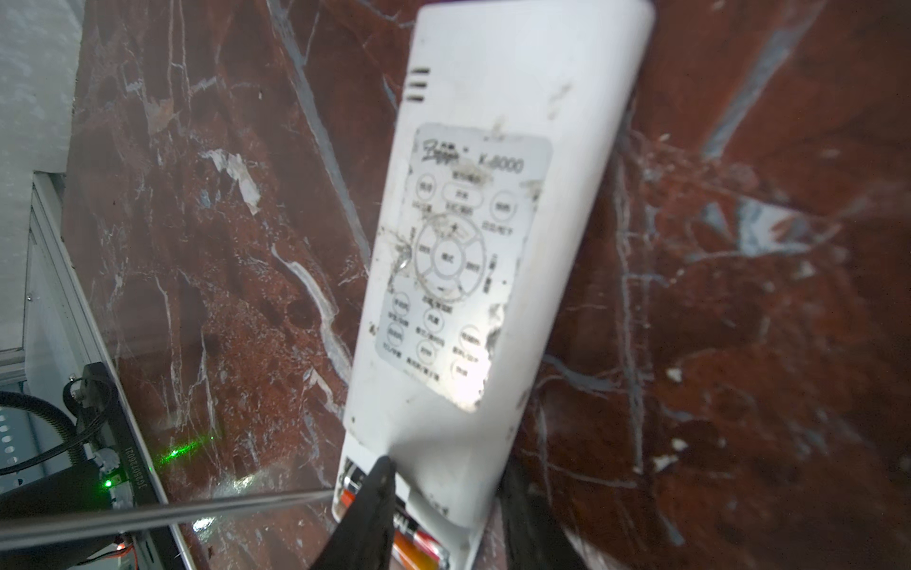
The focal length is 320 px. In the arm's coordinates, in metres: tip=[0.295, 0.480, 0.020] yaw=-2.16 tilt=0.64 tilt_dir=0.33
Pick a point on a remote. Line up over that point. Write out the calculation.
Remote: at (492, 99)
Spot straight below the gripper: (440, 470)
Offset right in the picture ≈ 0.018 m
Offset up in the picture ≈ 0.092 m
Picture right, in the arm's axes = (cos(yaw), sin(yaw)) = (cos(-2.16), sin(-2.16)) = (-0.556, -0.831)
Picture up, in the arm's axes = (-sin(yaw), cos(yaw)) = (0.831, -0.556)
Move = offset right × picture right + offset up × picture up = 0.018 × (-0.556, -0.831) + 0.092 × (0.831, -0.556) = (0.066, -0.066) m
Target = tip + move = (0.295, 0.480) + (0.066, -0.066) = (0.361, 0.414) m
Distance to move = √(0.066² + (-0.066)²) = 0.093 m
Already lined up (within 0.02 m)? 0.093 ≥ 0.02, so no
